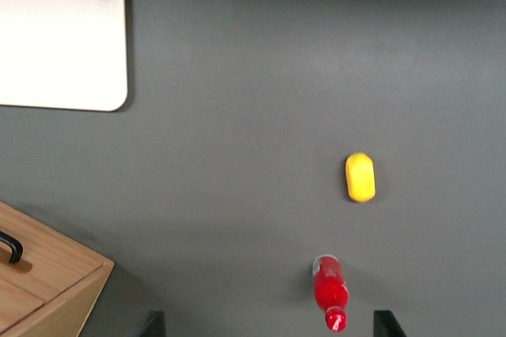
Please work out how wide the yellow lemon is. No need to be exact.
5 cm

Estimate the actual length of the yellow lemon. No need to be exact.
9 cm

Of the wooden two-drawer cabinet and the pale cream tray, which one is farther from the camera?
The pale cream tray

